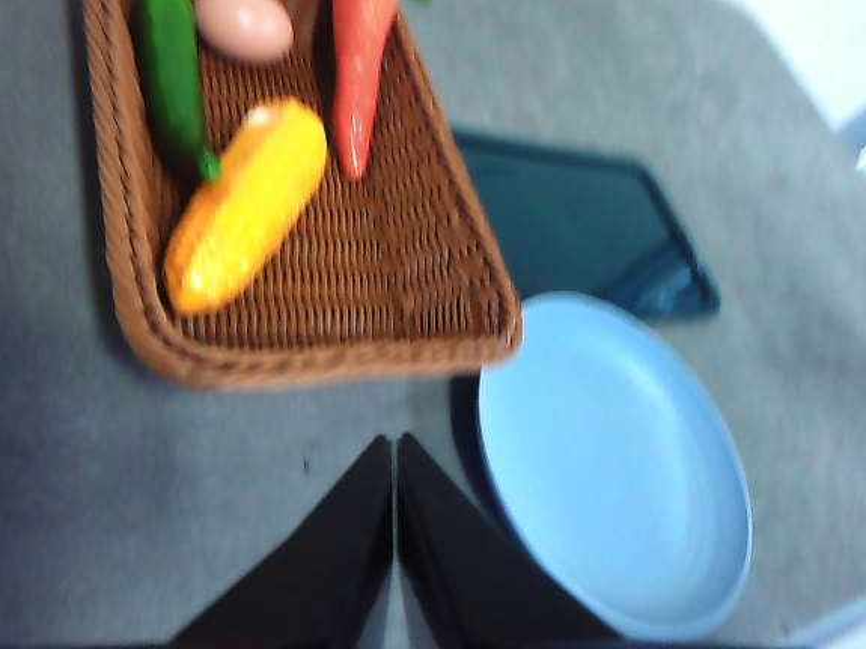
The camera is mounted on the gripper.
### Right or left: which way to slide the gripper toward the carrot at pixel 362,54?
left

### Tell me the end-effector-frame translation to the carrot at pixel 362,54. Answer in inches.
left 0.8 in / up 2.3 in / forward 13.0 in

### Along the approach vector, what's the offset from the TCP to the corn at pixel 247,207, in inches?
7.8 in

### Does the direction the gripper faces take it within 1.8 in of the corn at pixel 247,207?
no

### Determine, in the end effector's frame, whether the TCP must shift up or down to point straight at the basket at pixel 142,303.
down

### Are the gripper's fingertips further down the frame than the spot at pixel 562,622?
no

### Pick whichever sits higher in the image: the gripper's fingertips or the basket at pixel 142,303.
the basket at pixel 142,303

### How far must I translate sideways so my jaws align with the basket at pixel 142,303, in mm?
left 95 mm

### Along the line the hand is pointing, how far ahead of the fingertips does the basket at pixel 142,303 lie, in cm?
13.2 cm

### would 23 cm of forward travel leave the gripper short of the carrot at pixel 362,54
yes

